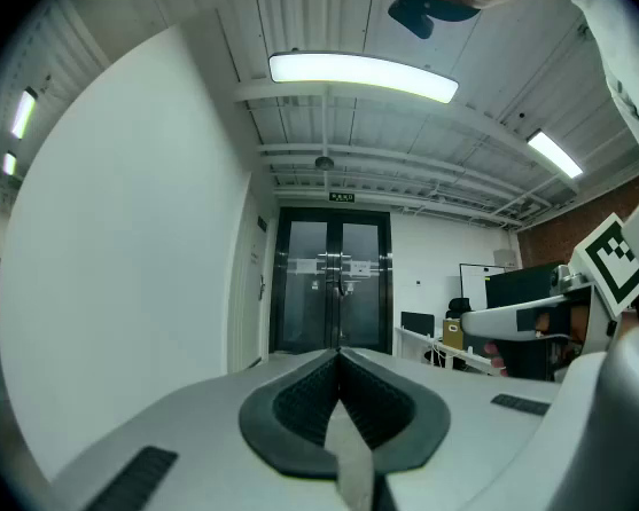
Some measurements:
Please tell me the depth of the spot at pixel (x=318, y=222) as seen from the camera.
2.97 m
How far away from the viewer does the spot at pixel (x=332, y=304) sit?
2.62 m
depth from camera for the spot at pixel (x=485, y=196)
2.15 m
how far apart the spot at pixel (x=485, y=196) and the spot at pixel (x=270, y=229)
3.65 m
